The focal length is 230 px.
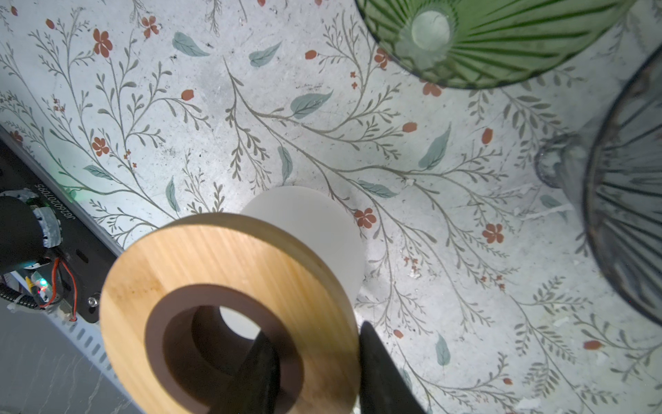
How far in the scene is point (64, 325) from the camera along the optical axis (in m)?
0.246

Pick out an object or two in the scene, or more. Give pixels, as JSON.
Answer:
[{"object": "white cup", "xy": [322, 222]}, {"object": "wooden ring", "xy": [200, 258]}]

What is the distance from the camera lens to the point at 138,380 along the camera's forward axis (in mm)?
90

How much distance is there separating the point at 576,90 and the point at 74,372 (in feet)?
1.639

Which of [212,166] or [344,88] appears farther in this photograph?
[212,166]

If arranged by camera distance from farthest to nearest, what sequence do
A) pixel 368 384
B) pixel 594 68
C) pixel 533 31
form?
pixel 594 68
pixel 533 31
pixel 368 384

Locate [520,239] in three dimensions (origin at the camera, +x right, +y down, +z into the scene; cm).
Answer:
(13.8, 2.4, 16.0)

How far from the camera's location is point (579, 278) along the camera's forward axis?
15.7cm

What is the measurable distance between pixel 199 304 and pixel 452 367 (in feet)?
0.660

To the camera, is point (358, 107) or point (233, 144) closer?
point (358, 107)

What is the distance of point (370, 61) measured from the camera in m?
0.156

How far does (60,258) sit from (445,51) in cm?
35.9

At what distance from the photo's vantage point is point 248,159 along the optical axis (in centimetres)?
18.3

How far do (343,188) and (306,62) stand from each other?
0.087m

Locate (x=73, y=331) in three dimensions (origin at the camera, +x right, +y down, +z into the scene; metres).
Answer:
(-0.260, 0.128, 0.245)

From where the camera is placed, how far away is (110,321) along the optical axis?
0.086 meters

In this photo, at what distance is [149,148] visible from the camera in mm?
196

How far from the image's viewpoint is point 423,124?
15.7 cm
